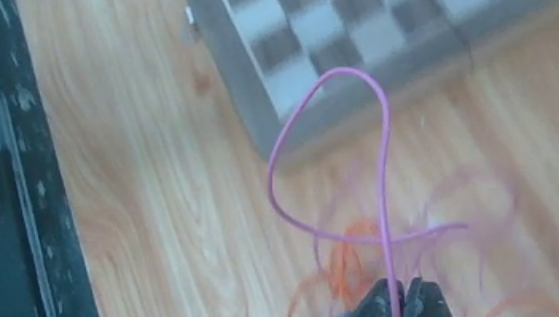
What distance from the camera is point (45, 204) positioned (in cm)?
51.8

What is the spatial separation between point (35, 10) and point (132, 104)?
0.14 m

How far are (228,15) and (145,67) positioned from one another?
0.08 metres

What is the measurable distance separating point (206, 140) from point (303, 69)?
8.5cm

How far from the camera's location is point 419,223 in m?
0.40

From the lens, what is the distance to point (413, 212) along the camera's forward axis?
40.0 cm

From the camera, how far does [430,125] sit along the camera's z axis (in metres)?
0.42

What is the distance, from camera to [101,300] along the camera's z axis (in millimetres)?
457

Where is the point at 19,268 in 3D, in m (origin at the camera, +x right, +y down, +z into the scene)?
(-0.167, 0.074, 0.491)

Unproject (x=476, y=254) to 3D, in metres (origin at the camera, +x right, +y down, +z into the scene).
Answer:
(0.112, 0.054, 0.374)

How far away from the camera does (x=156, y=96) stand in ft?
1.68

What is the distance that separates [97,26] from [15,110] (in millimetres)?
91

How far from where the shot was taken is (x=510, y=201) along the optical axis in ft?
1.24

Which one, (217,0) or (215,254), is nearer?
(215,254)

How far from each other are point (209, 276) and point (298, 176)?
8.3 centimetres

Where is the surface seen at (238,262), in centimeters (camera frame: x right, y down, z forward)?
(-2.3, 6.4, 43.2)

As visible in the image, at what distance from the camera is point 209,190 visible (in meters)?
0.46

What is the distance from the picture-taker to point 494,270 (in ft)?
1.20

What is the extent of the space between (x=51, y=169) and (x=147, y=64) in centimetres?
10.1
